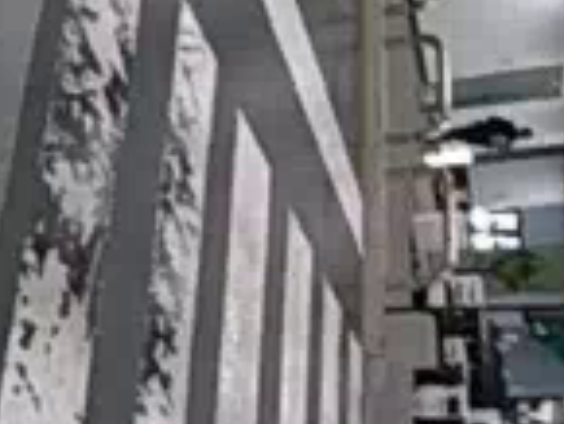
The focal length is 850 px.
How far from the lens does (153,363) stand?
2.696 meters

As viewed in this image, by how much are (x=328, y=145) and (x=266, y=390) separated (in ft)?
8.032

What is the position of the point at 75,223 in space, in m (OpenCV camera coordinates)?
(-0.566, 0.033, 2.275)

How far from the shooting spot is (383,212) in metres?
7.361

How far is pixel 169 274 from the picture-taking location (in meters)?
2.906

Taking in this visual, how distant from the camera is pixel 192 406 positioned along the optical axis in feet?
9.857

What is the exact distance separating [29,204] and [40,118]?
0.780 ft

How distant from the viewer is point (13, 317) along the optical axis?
6.303ft

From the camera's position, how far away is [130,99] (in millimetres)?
2735

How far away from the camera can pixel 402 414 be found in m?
7.212

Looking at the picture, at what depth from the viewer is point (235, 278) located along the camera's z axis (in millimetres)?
3649

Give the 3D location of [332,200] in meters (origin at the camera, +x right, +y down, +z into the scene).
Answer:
(0.340, -0.071, 6.089)

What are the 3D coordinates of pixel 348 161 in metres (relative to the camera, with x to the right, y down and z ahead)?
(0.502, -0.386, 6.859)

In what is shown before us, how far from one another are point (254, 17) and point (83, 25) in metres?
2.059

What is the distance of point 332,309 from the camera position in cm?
575.1
